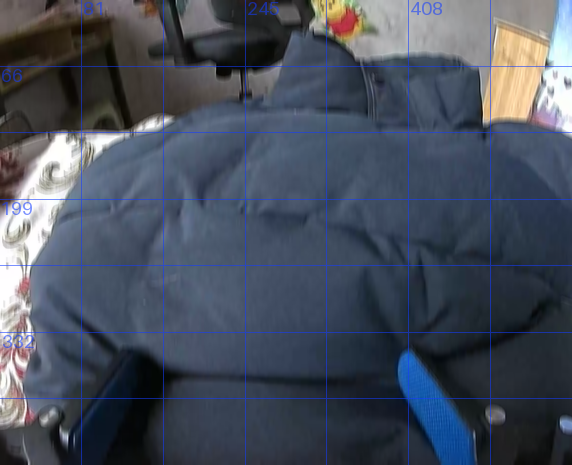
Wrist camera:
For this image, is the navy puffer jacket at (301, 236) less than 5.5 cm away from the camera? No
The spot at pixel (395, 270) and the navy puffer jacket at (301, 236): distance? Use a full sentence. The segment joining the spot at pixel (395, 270) and the navy puffer jacket at (301, 236) has a length of 3.5 cm.
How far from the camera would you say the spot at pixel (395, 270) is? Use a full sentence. From where the picture was taken, the spot at pixel (395, 270) is about 10.0 cm away.
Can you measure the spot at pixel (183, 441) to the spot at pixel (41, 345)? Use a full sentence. Measured point to point, the spot at pixel (183, 441) and the spot at pixel (41, 345) are 7.5 cm apart.
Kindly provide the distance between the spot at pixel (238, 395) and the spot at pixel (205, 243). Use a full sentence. Taking depth into account, the spot at pixel (238, 395) and the spot at pixel (205, 243) are 5.6 cm apart.
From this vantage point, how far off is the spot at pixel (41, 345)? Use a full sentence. From the lens, the spot at pixel (41, 345) is about 9.0 cm away.
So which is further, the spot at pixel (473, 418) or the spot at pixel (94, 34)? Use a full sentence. Of the two, the spot at pixel (473, 418) and the spot at pixel (94, 34), the farther is the spot at pixel (94, 34).
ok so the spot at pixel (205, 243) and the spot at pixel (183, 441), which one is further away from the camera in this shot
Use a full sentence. Of the spot at pixel (205, 243) and the spot at pixel (183, 441), the more distant from the viewpoint is the spot at pixel (205, 243).
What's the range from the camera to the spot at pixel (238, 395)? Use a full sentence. In camera coordinates, the spot at pixel (238, 395) has a depth of 9.0 cm.
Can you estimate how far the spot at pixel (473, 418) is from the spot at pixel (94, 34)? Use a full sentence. The vector from the spot at pixel (94, 34) to the spot at pixel (473, 418) has a length of 165.0 cm.
